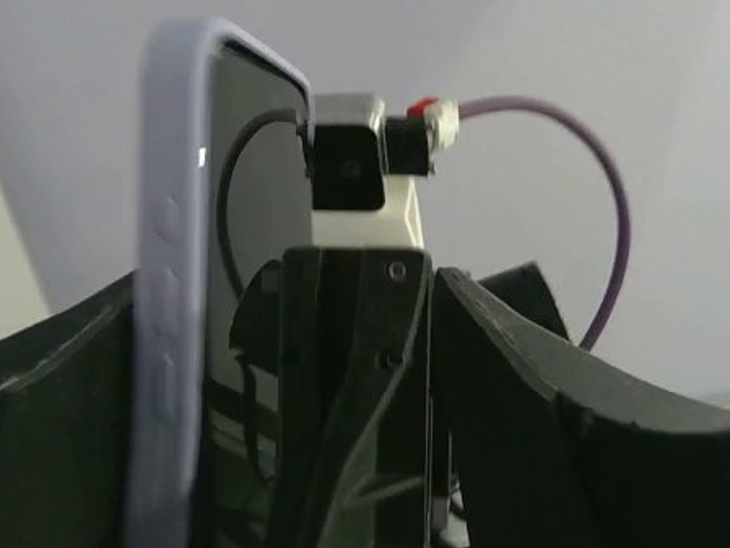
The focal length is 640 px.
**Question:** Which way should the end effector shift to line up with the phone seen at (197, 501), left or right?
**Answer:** left

